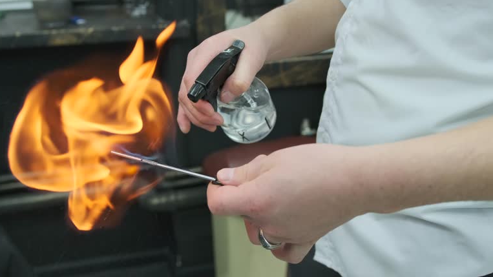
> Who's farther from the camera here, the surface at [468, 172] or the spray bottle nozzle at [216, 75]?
spray bottle nozzle at [216, 75]
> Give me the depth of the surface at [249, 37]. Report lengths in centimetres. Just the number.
68.4
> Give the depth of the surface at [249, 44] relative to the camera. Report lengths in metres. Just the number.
0.676
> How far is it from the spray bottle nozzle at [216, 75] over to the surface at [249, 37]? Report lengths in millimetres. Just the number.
77
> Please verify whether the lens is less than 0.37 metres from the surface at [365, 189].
no
